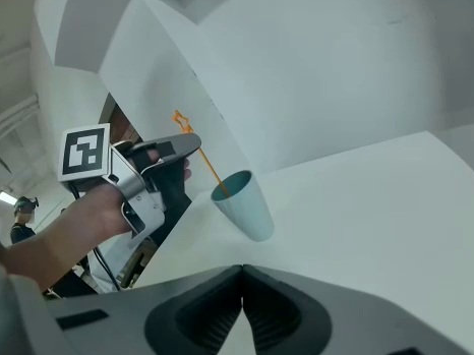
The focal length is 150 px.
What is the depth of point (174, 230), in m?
0.495
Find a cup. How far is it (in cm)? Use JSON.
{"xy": [246, 208], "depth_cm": 23.3}
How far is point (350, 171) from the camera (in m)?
0.292
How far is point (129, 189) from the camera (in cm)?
15.6
